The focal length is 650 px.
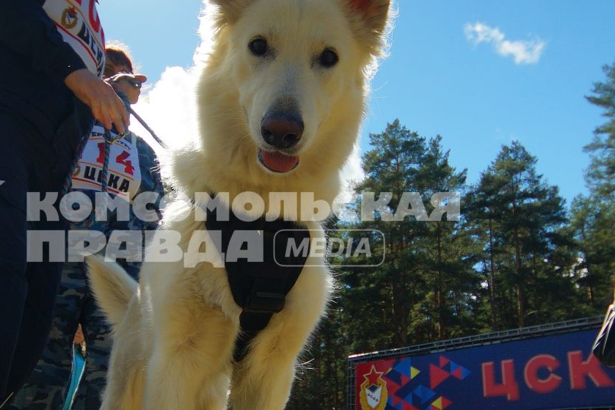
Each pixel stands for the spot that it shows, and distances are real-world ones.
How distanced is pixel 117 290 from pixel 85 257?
11.9 inches

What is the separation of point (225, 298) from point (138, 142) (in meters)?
3.02

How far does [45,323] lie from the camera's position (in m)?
2.77

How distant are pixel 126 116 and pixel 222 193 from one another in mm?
535

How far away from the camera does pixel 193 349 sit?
2493mm

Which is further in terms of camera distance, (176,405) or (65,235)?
(65,235)

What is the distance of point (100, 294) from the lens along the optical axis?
348 centimetres

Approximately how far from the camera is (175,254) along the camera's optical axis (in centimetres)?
261

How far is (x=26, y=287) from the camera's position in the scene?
2435 millimetres

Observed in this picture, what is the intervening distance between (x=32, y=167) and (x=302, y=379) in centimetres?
237

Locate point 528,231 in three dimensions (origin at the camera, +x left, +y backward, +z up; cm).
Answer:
(-1053, -3482, -136)

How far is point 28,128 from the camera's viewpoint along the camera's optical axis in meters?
2.51

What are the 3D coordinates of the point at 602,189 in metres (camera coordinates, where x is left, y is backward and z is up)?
(-16.26, -41.15, 0.80)

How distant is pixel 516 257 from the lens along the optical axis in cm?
3416

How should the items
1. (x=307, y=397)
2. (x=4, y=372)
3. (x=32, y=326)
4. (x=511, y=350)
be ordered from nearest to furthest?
(x=4, y=372) < (x=32, y=326) < (x=511, y=350) < (x=307, y=397)

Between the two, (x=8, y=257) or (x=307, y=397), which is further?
(x=307, y=397)

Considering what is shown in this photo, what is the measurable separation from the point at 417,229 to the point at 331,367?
7.52 metres

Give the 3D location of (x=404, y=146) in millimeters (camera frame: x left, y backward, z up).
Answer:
(-4146, -31133, 2657)

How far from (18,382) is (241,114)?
61.0 inches

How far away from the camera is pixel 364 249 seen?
20.2ft

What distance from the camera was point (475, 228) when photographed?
111ft

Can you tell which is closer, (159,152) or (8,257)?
(8,257)

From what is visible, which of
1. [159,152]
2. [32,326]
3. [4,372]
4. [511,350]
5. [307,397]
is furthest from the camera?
[307,397]
